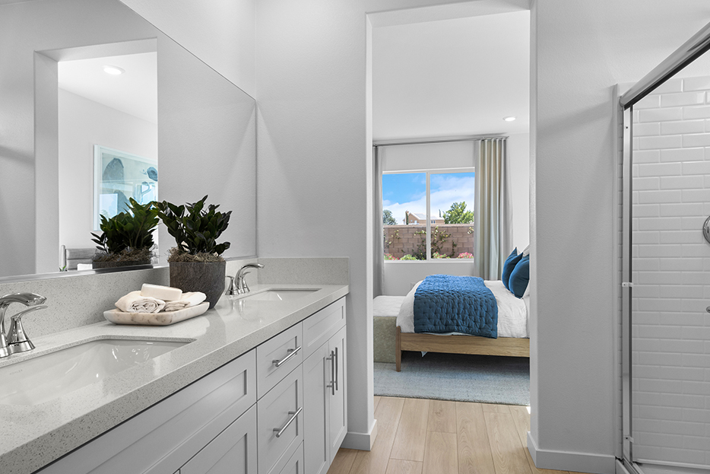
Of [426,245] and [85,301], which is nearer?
[85,301]

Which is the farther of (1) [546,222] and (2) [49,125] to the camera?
(1) [546,222]

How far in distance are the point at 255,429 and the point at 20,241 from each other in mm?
787

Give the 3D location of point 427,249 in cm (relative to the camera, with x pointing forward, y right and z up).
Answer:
(712, 112, -20)

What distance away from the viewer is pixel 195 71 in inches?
79.3

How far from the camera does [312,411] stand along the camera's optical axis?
1.74m

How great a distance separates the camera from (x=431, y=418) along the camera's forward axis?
286 cm

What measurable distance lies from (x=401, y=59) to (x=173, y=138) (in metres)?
2.50

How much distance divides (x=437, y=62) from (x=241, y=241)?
249 centimetres

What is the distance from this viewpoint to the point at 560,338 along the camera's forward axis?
7.36 ft

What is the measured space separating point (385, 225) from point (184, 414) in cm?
648

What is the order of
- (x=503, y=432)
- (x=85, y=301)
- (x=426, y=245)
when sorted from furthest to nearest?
1. (x=426, y=245)
2. (x=503, y=432)
3. (x=85, y=301)

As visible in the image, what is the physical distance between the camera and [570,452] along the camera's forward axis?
7.31ft

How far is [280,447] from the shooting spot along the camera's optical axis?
138 cm

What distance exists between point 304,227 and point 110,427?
1.90m

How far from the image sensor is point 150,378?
78 cm

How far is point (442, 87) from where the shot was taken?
4588 millimetres

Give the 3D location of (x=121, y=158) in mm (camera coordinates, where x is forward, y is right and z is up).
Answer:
(1545, -809, 269)

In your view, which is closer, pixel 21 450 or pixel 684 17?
pixel 21 450

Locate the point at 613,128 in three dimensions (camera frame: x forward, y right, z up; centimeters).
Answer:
(222, 123, 52)

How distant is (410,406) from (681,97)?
2280 millimetres

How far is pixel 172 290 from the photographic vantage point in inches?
59.0

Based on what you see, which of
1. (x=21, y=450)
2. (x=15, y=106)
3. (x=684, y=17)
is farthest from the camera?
(x=684, y=17)
